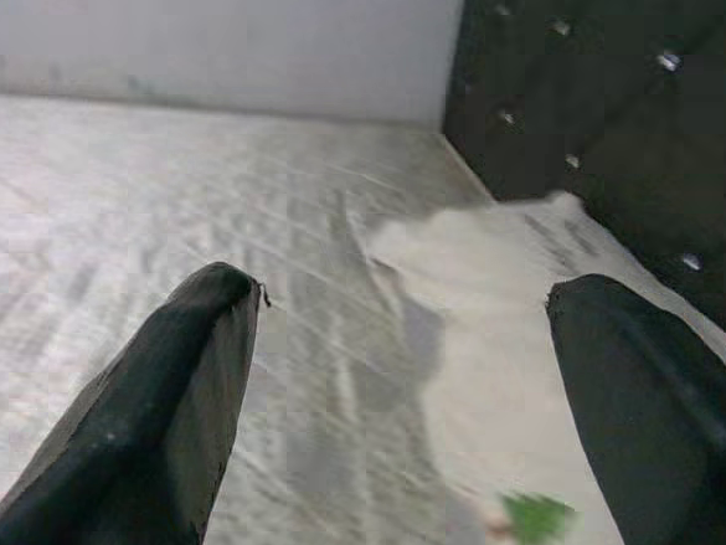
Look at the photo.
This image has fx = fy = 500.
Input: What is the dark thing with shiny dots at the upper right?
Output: It is a dark upright panel with shiny studs, which looks like a padded headboard.
Input: Is the separation between the spot seen at (516, 298) and the camera under 20cm? Yes or no?
Output: No.
Input: What distance is there between pixel (83, 158) and the spot seen at (516, 298) in cm?
Output: 91.5
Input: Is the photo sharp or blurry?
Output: The photo is rather blurry, with little fine detail visible.
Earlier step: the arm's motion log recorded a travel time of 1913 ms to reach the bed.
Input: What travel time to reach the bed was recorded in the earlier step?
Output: The recorded travel time was 1913 ms.
Input: camera to pixel (89, 148) distance pls
(in cm)
Output: 105.8
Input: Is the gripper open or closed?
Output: It is open.
Input: Can you tell me whether pixel (103, 241) or pixel (83, 158) is closer to the camera?
Output: pixel (103, 241)
